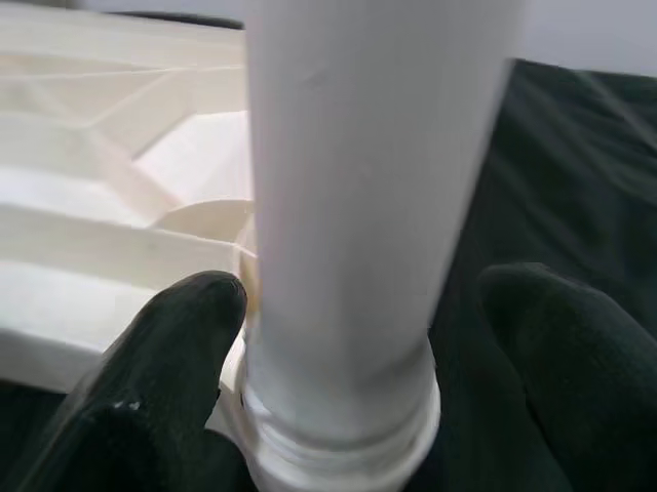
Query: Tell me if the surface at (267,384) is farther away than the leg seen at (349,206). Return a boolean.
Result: True
